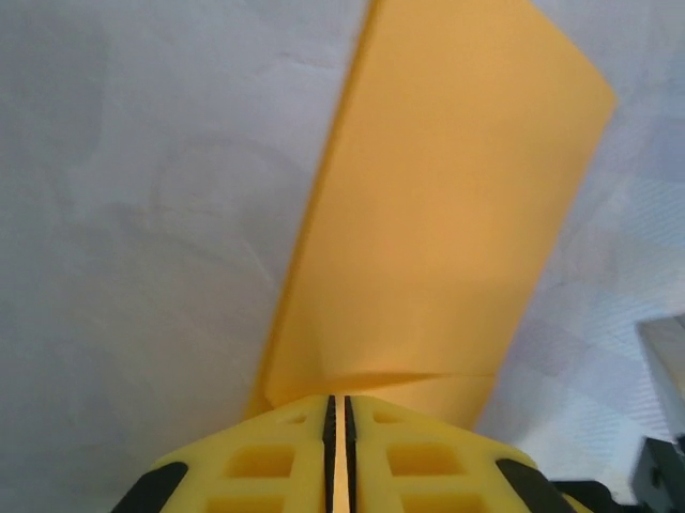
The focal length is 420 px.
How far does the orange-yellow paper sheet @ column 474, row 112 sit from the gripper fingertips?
7.9 cm
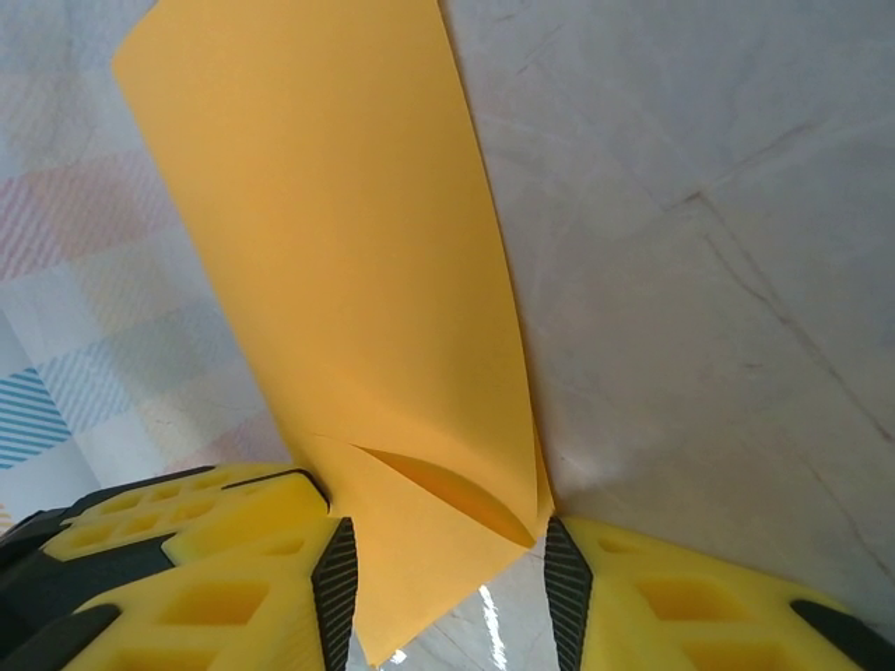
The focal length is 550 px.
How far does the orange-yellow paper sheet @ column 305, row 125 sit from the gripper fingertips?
7.5 cm
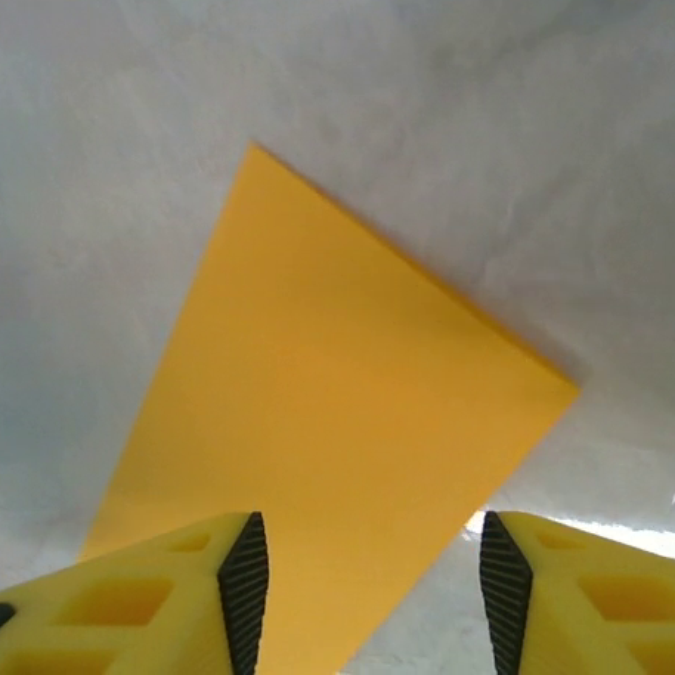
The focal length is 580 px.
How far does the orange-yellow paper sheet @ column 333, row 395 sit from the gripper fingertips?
5.7 cm
